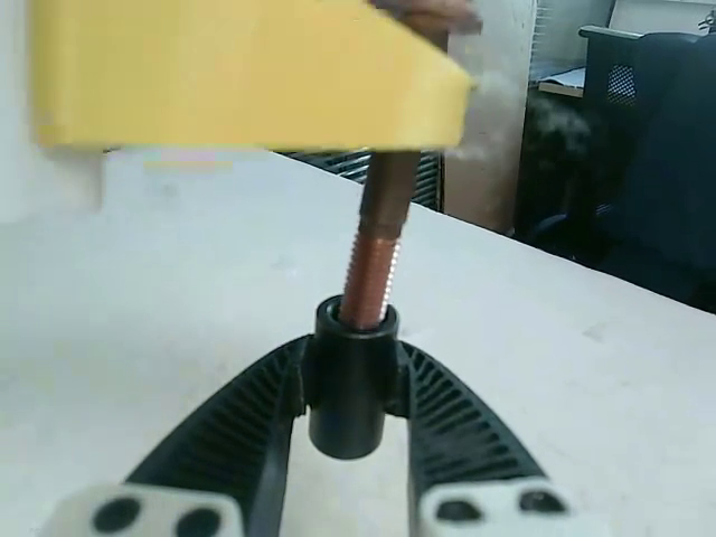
How far are the short black sleeve at pixel 348,410 and the spot at 198,349 from each other?
Answer:
The 3D distance between the short black sleeve at pixel 348,410 and the spot at 198,349 comes to 22.7 cm.
I'm wondering how far the spot at 47,418 is from the spot at 636,198.
Answer:
Measured in 3D, the distance from the spot at 636,198 to the spot at 47,418 is 48.7 cm.
Give me the range from the camera to the short black sleeve at pixel 348,410.
Answer:
From where the picture was taken, the short black sleeve at pixel 348,410 is about 12.6 cm away.
Give an estimate of the distance between the spot at 201,379 and the spot at 144,406.
Answer:
Between the spot at 201,379 and the spot at 144,406, the distance is 3.4 cm.
Please compute the straight-line distance between the spot at 191,384 and the spot at 440,457.
Answer:
Measured in 3D, the distance from the spot at 191,384 to the spot at 440,457 is 24.3 cm.
I'm checking: the spot at 201,379 further than 58 cm from the camera?
Answer:
no
